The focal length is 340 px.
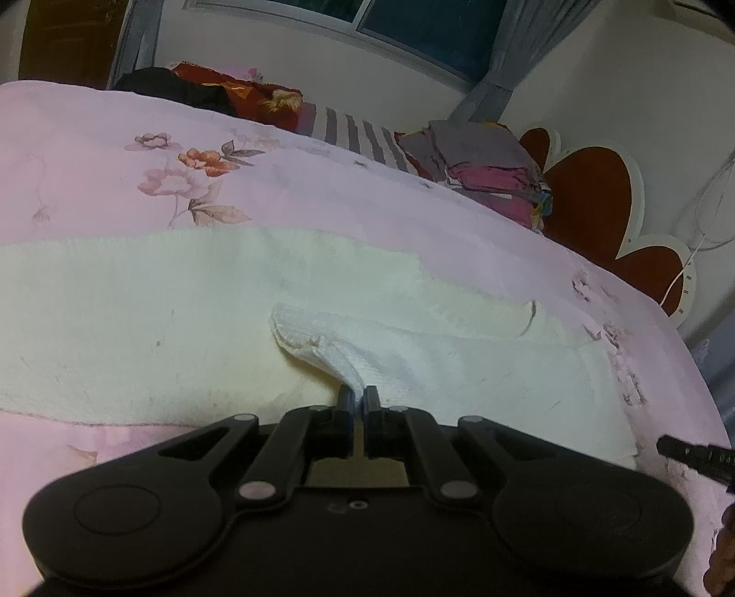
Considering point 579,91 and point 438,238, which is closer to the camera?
point 438,238

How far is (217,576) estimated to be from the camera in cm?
3.6

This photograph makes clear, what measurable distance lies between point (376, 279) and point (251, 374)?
126 mm

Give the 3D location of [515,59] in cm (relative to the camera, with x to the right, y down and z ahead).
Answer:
(81.1, -134.3, 131.1)

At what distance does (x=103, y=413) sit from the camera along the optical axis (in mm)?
112

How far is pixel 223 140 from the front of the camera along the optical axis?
0.981 ft

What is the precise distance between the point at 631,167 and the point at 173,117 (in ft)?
5.083

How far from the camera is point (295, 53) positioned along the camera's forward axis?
1.304m

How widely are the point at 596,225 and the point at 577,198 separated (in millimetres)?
183

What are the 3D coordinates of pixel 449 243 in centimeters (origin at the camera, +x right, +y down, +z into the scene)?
(9.1, -7.3, 35.0)

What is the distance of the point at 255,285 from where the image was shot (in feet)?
0.655

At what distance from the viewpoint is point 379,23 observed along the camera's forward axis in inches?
49.79

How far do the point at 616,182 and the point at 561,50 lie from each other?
0.982 metres

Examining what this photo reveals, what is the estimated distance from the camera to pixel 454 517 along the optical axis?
53mm

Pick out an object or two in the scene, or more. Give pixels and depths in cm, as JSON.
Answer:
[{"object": "cream garment", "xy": [193, 322], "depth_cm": 16.5}, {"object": "headboard", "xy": [593, 198], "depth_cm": 118.9}, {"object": "pink floral bed", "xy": [322, 202], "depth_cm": 29.3}]

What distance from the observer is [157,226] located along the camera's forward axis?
0.195m

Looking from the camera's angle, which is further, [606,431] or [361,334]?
[606,431]

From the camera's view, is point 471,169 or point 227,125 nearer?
point 227,125
